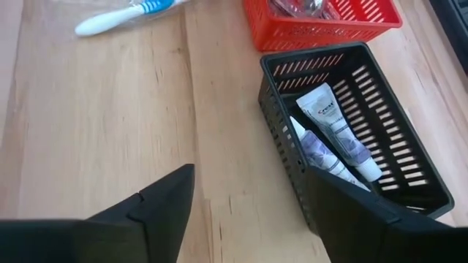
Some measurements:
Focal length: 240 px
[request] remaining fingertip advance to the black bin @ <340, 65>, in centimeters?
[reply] approximately 14.3 centimeters
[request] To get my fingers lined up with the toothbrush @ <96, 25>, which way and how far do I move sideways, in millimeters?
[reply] left 129 millimeters
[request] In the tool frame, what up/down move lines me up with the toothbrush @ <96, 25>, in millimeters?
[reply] up 72 millimeters
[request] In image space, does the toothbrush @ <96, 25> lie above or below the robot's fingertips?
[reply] above
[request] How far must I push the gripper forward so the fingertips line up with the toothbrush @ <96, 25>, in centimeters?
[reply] approximately 12.9 centimeters
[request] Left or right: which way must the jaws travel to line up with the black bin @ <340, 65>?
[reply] right
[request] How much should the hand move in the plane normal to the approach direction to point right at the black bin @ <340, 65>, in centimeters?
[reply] right 9.4 centimeters, up 3.7 centimeters
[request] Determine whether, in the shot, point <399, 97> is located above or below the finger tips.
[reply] above
